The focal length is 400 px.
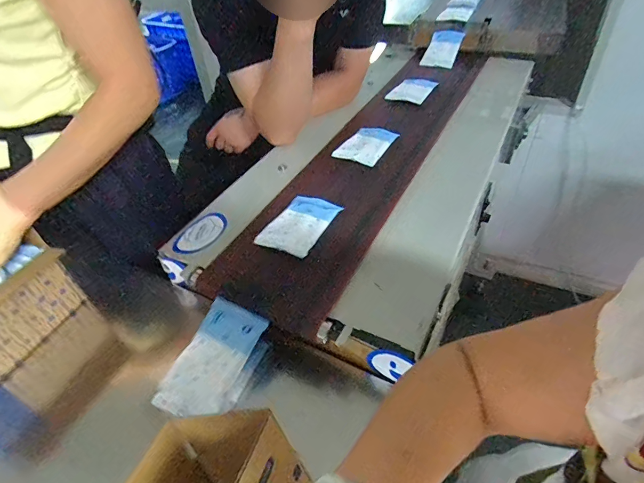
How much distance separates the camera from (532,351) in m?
0.296

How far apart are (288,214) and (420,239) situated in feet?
2.486

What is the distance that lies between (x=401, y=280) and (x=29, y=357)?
0.563 m

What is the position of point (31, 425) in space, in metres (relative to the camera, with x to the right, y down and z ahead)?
(-0.440, 0.278, 0.602)

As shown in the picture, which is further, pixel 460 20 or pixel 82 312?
pixel 460 20

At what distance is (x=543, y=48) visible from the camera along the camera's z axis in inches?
36.63

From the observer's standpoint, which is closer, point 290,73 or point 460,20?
point 290,73

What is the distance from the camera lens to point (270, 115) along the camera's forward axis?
74.9 centimetres

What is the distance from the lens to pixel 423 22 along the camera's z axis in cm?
109.4

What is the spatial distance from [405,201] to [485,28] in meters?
0.501

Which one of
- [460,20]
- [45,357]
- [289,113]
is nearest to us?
[45,357]

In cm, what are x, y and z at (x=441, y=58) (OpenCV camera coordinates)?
(31.3, -48.1, 104.6)

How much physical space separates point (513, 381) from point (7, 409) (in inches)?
26.46

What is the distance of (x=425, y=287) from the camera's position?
0.560 m

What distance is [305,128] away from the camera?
29.64 inches

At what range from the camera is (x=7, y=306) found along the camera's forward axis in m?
0.546

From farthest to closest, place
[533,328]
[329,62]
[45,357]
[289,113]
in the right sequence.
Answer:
[329,62], [289,113], [45,357], [533,328]

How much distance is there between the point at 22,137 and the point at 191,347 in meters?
0.388

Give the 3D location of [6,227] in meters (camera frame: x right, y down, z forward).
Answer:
(-0.398, -0.017, 0.502)

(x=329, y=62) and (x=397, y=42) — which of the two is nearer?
(x=329, y=62)

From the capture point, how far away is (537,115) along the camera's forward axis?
3.828 feet

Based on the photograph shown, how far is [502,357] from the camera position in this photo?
0.315 meters

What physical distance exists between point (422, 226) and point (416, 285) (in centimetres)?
74.0
